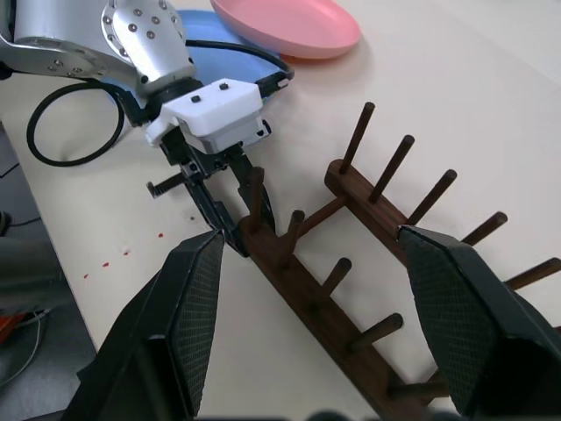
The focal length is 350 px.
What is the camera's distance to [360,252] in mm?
293

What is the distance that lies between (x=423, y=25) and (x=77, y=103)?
46.8 centimetres

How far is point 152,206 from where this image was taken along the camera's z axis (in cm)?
29.5

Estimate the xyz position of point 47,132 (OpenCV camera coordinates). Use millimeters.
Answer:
(-214, -73, 321)

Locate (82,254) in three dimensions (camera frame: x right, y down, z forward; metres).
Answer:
(-0.151, 0.035, 0.269)

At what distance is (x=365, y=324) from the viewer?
10.37 inches

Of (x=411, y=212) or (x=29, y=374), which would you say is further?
(x=29, y=374)

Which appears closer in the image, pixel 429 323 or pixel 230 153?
pixel 429 323

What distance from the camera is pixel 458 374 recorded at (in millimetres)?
73

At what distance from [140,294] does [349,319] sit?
0.20 m

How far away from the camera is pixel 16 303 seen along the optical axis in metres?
0.45

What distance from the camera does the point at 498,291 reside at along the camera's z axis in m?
0.07

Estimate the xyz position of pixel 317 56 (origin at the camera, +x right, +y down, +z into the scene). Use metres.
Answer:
(0.047, -0.174, 0.389)

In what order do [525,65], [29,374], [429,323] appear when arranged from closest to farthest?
[429,323] < [525,65] < [29,374]

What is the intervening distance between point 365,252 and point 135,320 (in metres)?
0.25

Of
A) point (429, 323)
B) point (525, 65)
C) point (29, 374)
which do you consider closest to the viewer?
point (429, 323)

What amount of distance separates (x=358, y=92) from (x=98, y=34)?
276 millimetres

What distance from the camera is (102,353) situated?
6.0 cm

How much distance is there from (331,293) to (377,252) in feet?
0.18

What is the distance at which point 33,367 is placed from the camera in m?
0.98

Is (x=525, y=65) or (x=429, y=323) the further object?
(x=525, y=65)

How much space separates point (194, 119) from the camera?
0.20 metres

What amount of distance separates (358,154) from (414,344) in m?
0.18
